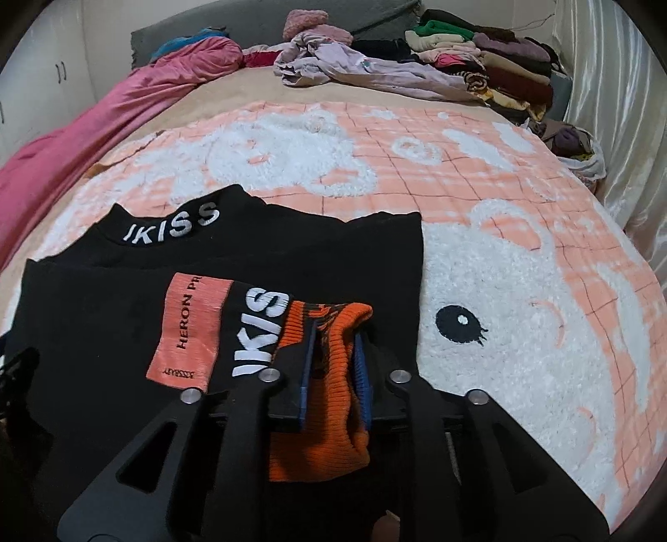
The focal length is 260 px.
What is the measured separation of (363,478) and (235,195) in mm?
206

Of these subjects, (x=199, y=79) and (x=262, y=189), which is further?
(x=199, y=79)

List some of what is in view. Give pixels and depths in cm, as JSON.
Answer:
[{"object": "peach blanket", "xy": [521, 259], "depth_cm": 17.3}]

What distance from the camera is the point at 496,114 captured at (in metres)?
0.529

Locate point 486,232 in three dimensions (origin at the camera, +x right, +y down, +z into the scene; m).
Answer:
(0.133, -0.029, 0.194)

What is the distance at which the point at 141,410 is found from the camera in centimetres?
8.7

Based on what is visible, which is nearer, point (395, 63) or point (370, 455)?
point (370, 455)

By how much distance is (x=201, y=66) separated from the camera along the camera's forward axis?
81.3 centimetres

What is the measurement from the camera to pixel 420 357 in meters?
0.132

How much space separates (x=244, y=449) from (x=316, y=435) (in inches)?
1.56

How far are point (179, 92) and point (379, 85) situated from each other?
2.481 feet

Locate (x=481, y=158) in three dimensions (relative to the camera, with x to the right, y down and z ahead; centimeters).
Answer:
(20.4, -14.8, 29.0)

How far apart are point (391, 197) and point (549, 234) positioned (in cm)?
17.4

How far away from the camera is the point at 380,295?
0.129 m

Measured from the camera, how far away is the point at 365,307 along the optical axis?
0.113 m

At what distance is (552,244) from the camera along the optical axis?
0.603 ft

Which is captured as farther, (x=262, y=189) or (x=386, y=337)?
(x=262, y=189)

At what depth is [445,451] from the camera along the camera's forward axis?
1.79 inches
